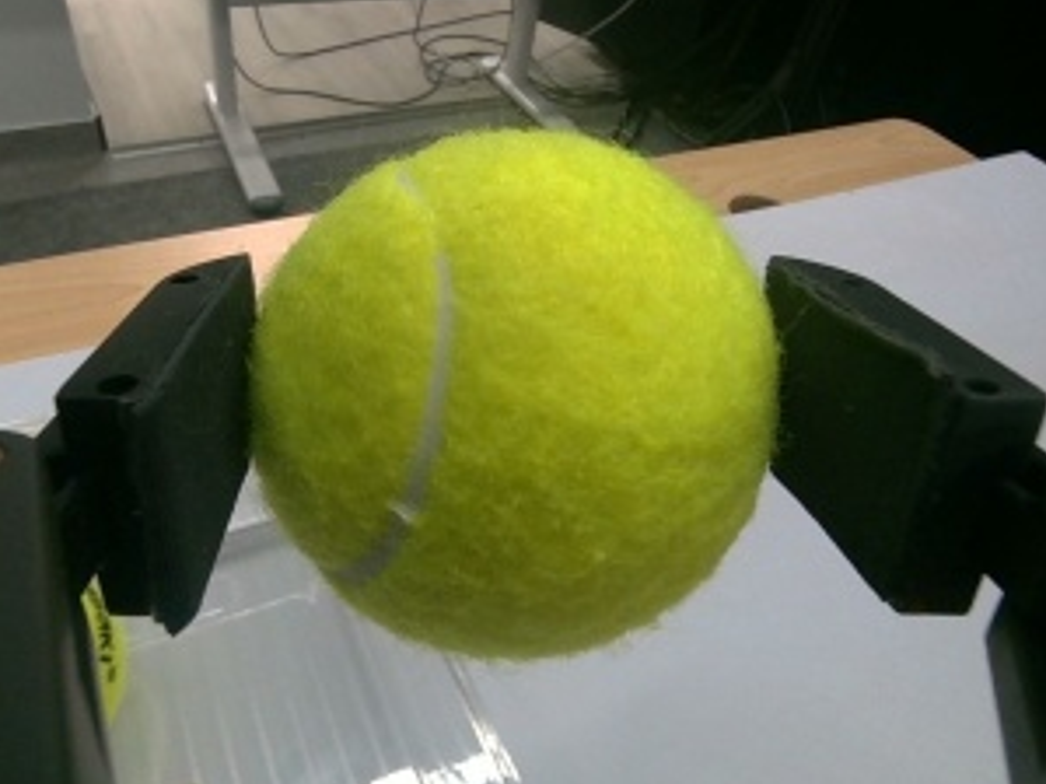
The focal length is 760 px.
From where this photo was taken, how far away is the tennis ball at pixel (516,348)?
(1) 3.2 inches
(2) 5.0 inches
(3) 2.0 inches
1
Would you mind estimating how wide the tennis ball at pixel (516,348) is?
(1) 1.6 inches
(2) 2.6 inches
2
